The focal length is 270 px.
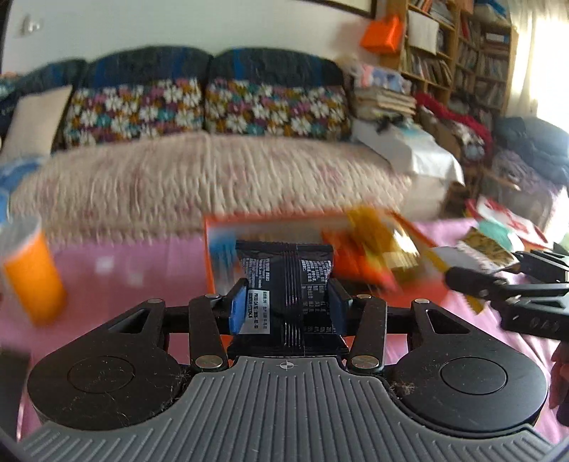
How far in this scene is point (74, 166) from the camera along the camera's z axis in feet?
2.184

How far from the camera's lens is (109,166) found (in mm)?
686

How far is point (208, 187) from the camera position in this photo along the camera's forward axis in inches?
28.59

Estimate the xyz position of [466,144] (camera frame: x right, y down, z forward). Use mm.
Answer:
(1068, -472, 1298)

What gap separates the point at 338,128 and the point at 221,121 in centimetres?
58.3

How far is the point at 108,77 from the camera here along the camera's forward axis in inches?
37.69

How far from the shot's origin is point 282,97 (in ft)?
4.077

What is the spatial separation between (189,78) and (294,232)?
1.158 m

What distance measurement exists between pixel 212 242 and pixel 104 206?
1.806 ft

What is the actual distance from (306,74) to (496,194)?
1337 mm

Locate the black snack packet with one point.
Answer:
(286,284)

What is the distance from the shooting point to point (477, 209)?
1.059 meters

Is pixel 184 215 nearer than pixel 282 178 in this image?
Yes

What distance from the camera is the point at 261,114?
1.182 m

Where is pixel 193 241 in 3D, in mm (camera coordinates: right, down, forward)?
(-164, 32, 432)

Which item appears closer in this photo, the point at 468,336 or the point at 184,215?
the point at 468,336

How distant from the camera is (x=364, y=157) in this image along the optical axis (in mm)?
1053
